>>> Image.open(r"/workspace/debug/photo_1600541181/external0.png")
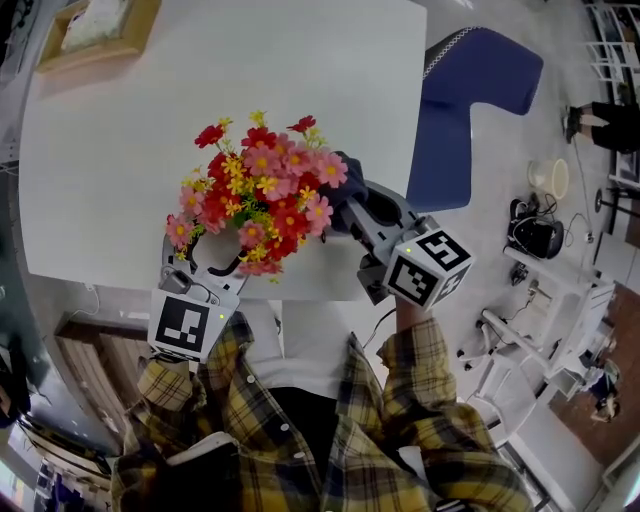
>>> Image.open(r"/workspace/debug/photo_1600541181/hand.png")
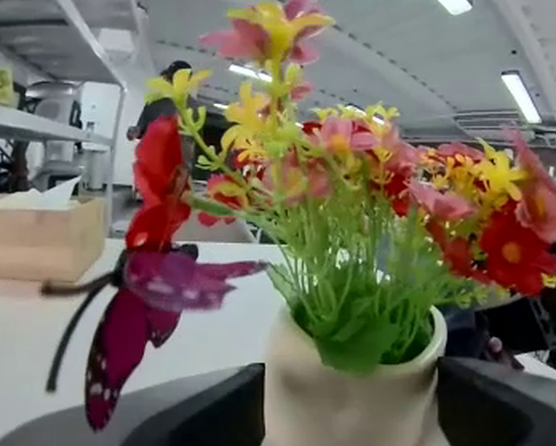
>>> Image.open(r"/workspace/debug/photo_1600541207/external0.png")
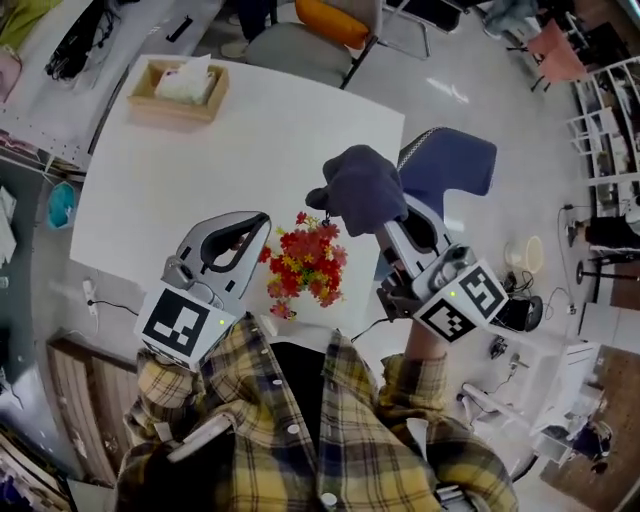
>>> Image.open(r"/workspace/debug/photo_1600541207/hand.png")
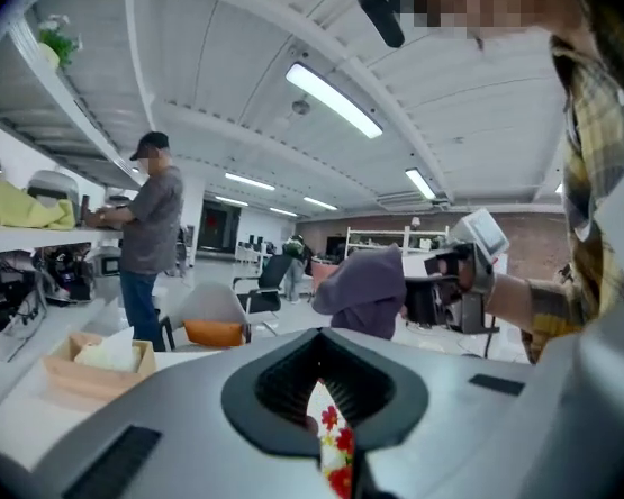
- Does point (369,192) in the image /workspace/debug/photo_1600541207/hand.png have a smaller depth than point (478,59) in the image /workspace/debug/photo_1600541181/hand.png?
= no
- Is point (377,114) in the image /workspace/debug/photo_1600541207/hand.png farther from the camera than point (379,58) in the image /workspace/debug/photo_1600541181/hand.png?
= no
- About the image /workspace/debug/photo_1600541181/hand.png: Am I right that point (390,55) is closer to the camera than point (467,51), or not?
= no
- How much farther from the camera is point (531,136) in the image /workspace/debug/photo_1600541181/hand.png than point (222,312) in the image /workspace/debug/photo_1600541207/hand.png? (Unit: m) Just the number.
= 1.45
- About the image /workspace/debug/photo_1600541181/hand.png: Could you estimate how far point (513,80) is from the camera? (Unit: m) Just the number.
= 1.57
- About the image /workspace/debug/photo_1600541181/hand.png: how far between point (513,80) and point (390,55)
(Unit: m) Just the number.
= 1.68
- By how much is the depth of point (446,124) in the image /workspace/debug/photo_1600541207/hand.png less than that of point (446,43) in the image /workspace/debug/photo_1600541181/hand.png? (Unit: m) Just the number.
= 0.53
